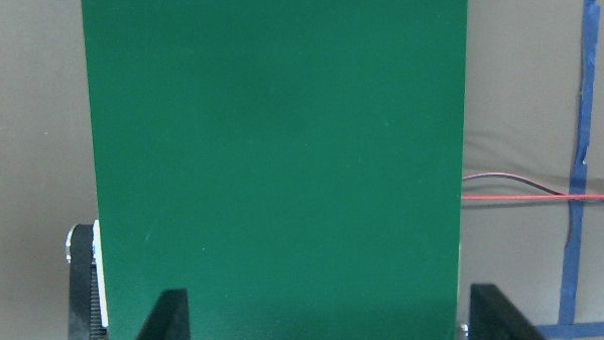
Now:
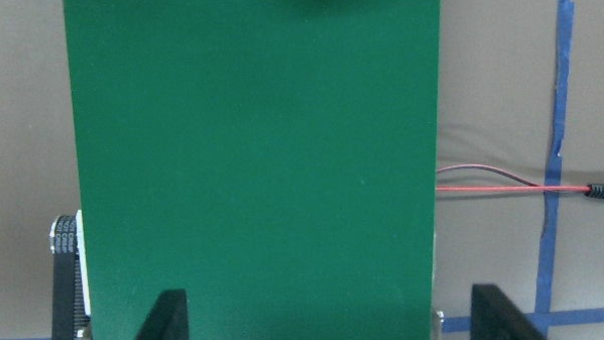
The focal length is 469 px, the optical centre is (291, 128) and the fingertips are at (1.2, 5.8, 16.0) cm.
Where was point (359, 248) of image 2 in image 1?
[381, 255]
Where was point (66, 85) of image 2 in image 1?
[83, 93]
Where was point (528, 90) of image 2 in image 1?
[553, 96]
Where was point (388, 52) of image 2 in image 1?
[413, 59]
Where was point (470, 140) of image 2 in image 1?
[492, 148]
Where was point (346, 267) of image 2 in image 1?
[367, 273]
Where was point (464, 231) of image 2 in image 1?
[486, 240]
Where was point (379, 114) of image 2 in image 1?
[404, 122]
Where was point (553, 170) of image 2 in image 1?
[577, 178]
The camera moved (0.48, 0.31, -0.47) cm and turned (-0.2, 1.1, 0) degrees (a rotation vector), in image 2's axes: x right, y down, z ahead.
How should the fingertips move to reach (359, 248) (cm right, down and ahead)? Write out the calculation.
In image 1: (381, 255)
Lens distortion: small
Without the rotation = (381, 255) rotated by (0.2, -1.1, 0) degrees = (372, 253)
Parallax in x = 372 - 359 = 13 px
Pixels from centre = 372 - 291 = 81 px
Depth = (focal length · move right - pixels from centre · move ahead) / parallax = (469 · 0.48 - 81 · (-0.47)) / 13 = (225.12 - (-38.07)) / 13 = 263.19 / 13 = 20.2 cm
Right of the camera = (x - centre x) · depth / focal length = (359 - 291) · 20.2 / 469 = 2.9 cm
Down from the camera = (y - centre y) · depth / focal length = (248 - 128) · 20.2 / 469 = 5.2 cm
From the fingertips = (right, down, depth) - fingertips = (2.9, 5.2, 20.2) - (1.2, 5.8, 16.0) = (1.7, -0.6, 4.2) cm
Would the fingertips close on that exact spot? no
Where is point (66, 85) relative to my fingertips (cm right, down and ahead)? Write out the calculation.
In image 1: (83, 93)
Lens distortion: small
Without the rotation = (83, 93) rotated by (0.2, -1.1, 0) degrees = (72, 91)
Parallax in x = 72 - 66 = 6 px, too small to triangulate
Estimated depth ≈ 25.5 cm
Right of the camera = (x - centre x) · depth / focal length = (66 - 291) · 25.5 / 469 = -12.2 cm
Down from the camera = (y - centre y) · depth / focal length = (85 - 128) · 25.5 / 469 = -2.3 cm
From the fingertips = (right, down, depth) - fingertips = (-12.2, -2.3, 25.5) - (1.2, 5.8, 16.0) = (-13.4, -8.1, 9.5) cm
Would the fingertips close on that exact spot? no
